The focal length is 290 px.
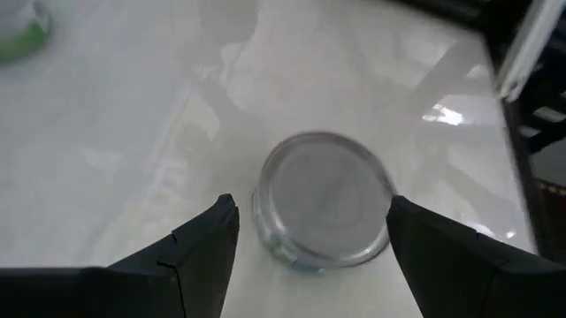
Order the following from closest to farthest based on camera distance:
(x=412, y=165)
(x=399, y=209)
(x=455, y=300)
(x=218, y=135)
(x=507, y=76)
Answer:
(x=455, y=300) → (x=399, y=209) → (x=218, y=135) → (x=412, y=165) → (x=507, y=76)

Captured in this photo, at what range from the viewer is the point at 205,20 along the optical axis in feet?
0.849

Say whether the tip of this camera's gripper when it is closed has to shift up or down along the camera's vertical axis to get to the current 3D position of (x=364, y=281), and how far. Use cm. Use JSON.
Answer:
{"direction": "down", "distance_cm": 5.6}

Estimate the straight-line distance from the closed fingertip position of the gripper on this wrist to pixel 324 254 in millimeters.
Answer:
42

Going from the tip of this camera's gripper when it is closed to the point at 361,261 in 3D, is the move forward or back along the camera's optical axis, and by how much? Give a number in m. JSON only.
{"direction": "forward", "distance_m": 0.037}

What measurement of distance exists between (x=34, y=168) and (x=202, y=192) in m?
0.096

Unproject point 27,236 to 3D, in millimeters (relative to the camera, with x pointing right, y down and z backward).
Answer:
(-135, 39, -148)

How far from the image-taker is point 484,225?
222 millimetres

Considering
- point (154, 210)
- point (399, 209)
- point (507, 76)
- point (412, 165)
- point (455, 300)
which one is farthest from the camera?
point (507, 76)

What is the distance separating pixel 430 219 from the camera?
8.3 cm

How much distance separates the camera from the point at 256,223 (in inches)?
7.08

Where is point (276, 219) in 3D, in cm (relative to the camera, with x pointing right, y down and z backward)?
(-0.5, 2.9, -14.4)

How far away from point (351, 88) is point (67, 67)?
22.4 centimetres

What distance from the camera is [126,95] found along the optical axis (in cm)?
20.2

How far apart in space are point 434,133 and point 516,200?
88mm

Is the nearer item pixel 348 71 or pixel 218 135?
pixel 218 135

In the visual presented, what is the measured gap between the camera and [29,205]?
15.5 cm

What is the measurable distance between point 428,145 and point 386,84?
2.81 inches

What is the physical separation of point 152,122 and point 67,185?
0.063 meters

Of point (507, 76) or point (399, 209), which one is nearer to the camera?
point (399, 209)

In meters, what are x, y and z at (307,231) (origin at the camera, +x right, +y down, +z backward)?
(0.011, 0.035, -0.144)

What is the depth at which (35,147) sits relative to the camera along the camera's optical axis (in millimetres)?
170

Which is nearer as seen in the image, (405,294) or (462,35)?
(405,294)

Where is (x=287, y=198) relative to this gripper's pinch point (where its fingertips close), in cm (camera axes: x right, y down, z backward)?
(-0.9, 0.0, -4.2)

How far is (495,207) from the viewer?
0.769 feet

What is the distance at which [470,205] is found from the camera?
0.750 ft

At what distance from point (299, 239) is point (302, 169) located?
0.041 meters
